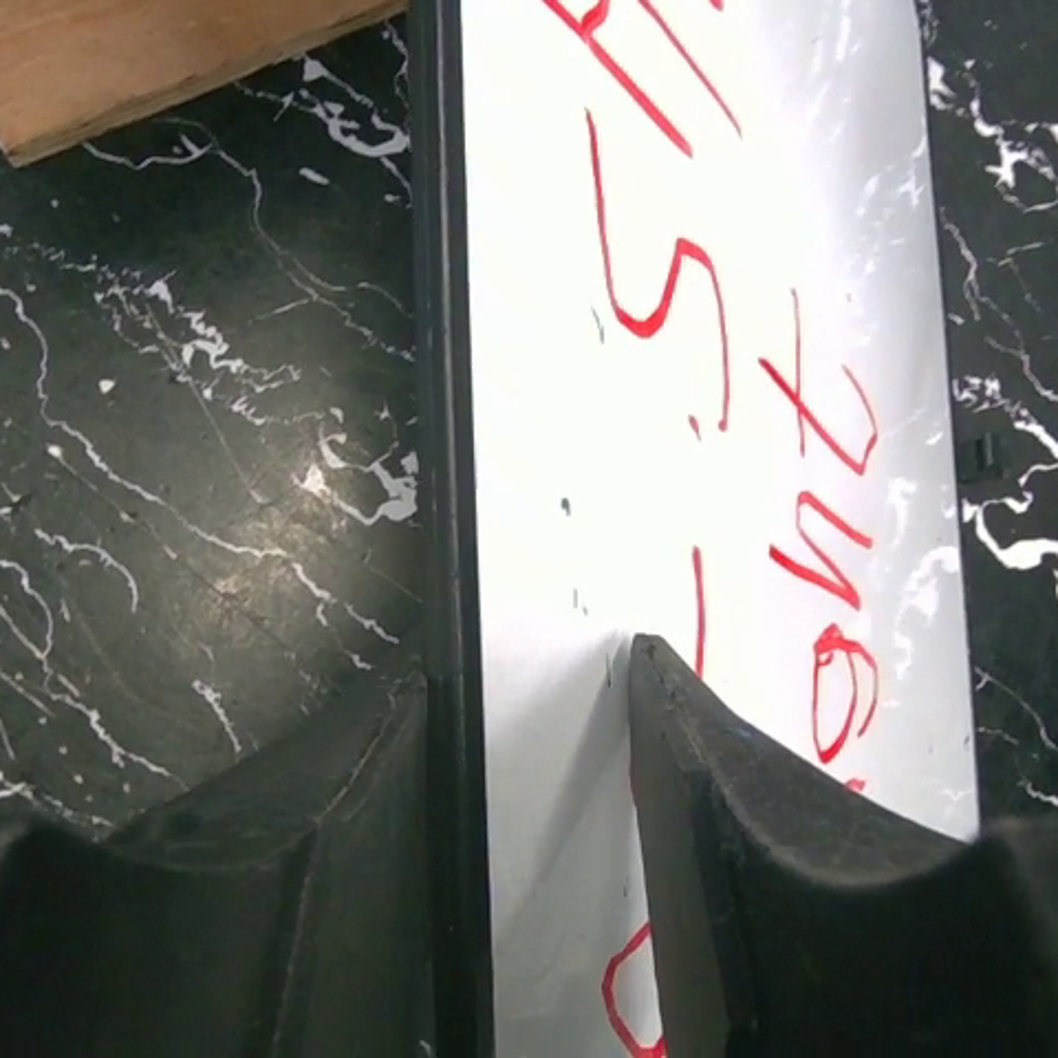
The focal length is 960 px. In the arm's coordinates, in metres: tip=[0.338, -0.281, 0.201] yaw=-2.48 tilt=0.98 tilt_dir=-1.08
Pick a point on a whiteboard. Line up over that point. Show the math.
Whiteboard: at (717, 446)
Going straight down, the gripper lands at: (538, 651)
Gap right in the image ≈ 0.042 m
Gap up in the image ≈ 0.039 m
Image right, in the arm's axes = (cos(yaw), sin(yaw)) = (cos(-2.48), sin(-2.48)) = (-0.789, -0.614)
Image up, in the arm's axes = (-sin(yaw), cos(yaw)) = (0.614, -0.789)
Move = gap right × image right + gap up × image up = 0.042 × (-0.789, -0.614) + 0.039 × (0.614, -0.789) = (-0.009, -0.057) m
Goal = tip + move = (0.338, -0.281) + (-0.009, -0.057) = (0.329, -0.338) m
Length of the move = √((-0.009)² + (-0.057)²) = 0.058 m
Lined up before moving (within 0.02 m)? 0.058 ≥ 0.02, so no
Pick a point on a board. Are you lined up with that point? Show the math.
Board: at (73, 67)
Going straight down, the gripper lands at: (538, 651)
Gap right in the image ≈ -0.115 m
Gap up in the image ≈ 0.184 m
Image right, in the arm's axes = (cos(yaw), sin(yaw)) = (cos(-2.48), sin(-2.48)) = (-0.789, -0.614)
Image up, in the arm's axes = (-sin(yaw), cos(yaw)) = (0.614, -0.789)
Move = gap right × image right + gap up × image up = -0.115 × (-0.789, -0.614) + 0.184 × (0.614, -0.789) = (0.204, -0.075) m
Goal = tip + move = (0.338, -0.281) + (0.204, -0.075) = (0.542, -0.356) m
Length of the move = √(0.204² + (-0.075)²) = 0.217 m
Lined up (within 0.02 m)? 0.217 ≥ 0.02, so no
